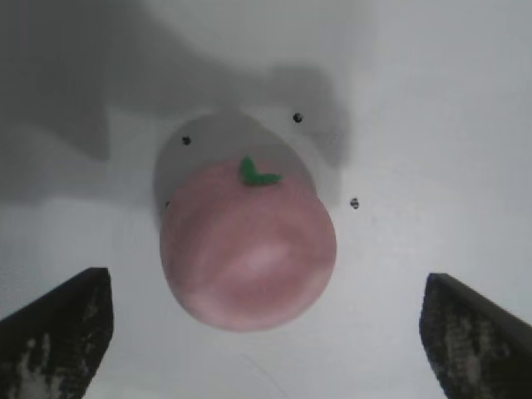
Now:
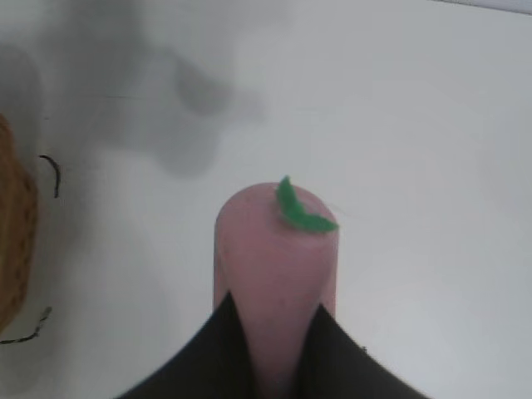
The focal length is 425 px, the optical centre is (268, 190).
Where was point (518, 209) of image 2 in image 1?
out of view
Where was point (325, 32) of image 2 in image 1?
out of view
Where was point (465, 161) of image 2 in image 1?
out of view
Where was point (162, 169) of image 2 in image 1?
out of view
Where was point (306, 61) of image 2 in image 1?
out of view
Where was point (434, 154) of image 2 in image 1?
out of view
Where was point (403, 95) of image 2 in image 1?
out of view
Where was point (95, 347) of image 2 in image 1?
out of view
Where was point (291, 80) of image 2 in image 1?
out of view
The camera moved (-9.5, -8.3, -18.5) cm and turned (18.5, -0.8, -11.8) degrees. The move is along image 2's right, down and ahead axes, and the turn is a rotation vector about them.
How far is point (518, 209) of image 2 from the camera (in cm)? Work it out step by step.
Same point in image 1: out of view, so can't triangulate
Depth by eye ~ 34.0 cm
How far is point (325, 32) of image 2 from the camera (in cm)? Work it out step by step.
Same point in image 1: out of view, so can't triangulate
Depth by eye ~ 36.0 cm
